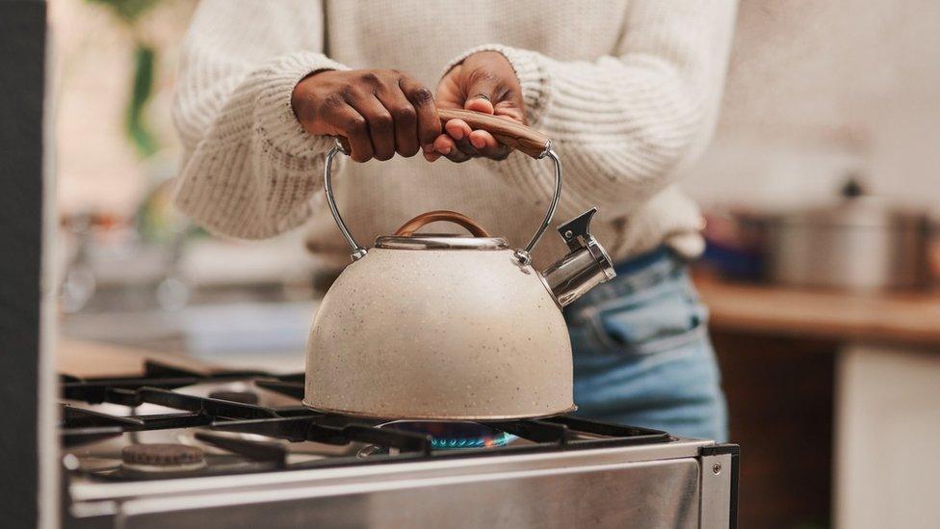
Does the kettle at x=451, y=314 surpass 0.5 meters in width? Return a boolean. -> false
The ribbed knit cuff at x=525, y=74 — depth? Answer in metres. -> 1.36
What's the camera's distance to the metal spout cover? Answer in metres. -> 1.28
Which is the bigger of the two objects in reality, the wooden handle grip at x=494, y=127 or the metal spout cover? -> wooden handle grip
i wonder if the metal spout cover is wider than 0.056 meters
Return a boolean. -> false
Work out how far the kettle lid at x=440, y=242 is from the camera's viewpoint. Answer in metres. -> 1.22
